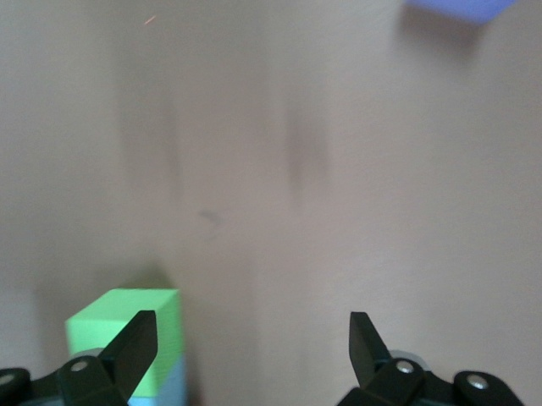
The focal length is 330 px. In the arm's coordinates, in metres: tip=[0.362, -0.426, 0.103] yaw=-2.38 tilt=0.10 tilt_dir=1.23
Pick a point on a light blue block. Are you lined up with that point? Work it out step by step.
Light blue block: at (174, 391)
Where the gripper would land: (273, 263)
Error right in the picture: about -0.084 m
Error up in the picture: about -0.107 m
Picture right, in the arm's axes = (cos(yaw), sin(yaw)) = (cos(-2.38), sin(-2.38)) = (-0.724, -0.690)
Picture up, in the arm's axes = (-sin(yaw), cos(yaw)) = (0.690, -0.724)
Move = error right * picture right + error up * picture up = -0.084 * (-0.724, -0.690) + (-0.107) * (0.690, -0.724) = (-0.013, 0.135) m
Target = tip + move = (0.362, -0.426) + (-0.013, 0.135) = (0.349, -0.291) m
Distance to move = sqrt((-0.013)^2 + 0.135^2) = 0.136 m
Lined up (within 0.02 m)? 0.136 >= 0.02, so no
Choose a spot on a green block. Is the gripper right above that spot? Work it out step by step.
Green block: at (95, 326)
Where the gripper would land: (273, 263)
Error right in the picture: about -0.122 m
Error up in the picture: about -0.030 m
Picture right, in the arm's axes = (cos(yaw), sin(yaw)) = (cos(-2.38), sin(-2.38)) = (-0.724, -0.690)
Picture up, in the arm's axes = (-sin(yaw), cos(yaw)) = (0.690, -0.724)
Move = error right * picture right + error up * picture up = -0.122 * (-0.724, -0.690) + (-0.030) * (0.690, -0.724) = (0.068, 0.106) m
Target = tip + move = (0.362, -0.426) + (0.068, 0.106) = (0.430, -0.320) m
Distance to move = sqrt(0.068^2 + 0.106^2) = 0.126 m
Lined up (within 0.02 m)? 0.126 >= 0.02, so no
